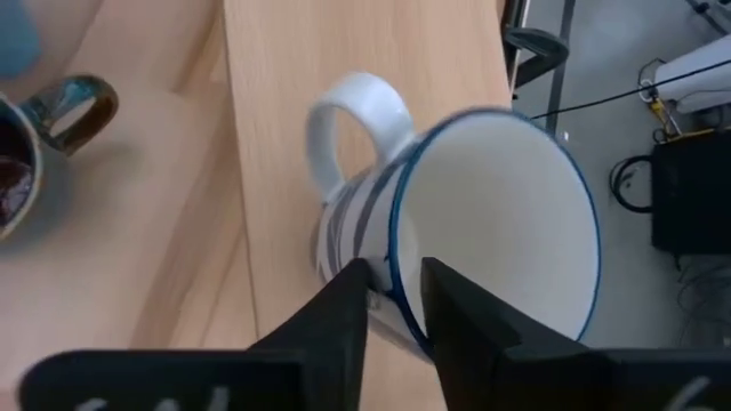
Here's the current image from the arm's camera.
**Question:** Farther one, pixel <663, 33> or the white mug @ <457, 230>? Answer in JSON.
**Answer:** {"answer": "pixel <663, 33>"}

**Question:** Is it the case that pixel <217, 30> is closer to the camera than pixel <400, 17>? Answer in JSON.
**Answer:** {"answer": false}

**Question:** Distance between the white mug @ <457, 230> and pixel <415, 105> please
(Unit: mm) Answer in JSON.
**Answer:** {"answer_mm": 113}

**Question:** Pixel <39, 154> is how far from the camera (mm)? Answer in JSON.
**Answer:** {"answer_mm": 180}

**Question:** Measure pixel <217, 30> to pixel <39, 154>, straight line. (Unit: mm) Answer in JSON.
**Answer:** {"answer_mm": 205}

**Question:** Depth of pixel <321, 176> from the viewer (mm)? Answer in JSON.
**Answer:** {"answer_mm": 148}

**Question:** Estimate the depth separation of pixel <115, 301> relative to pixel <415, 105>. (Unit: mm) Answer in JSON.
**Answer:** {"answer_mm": 42}

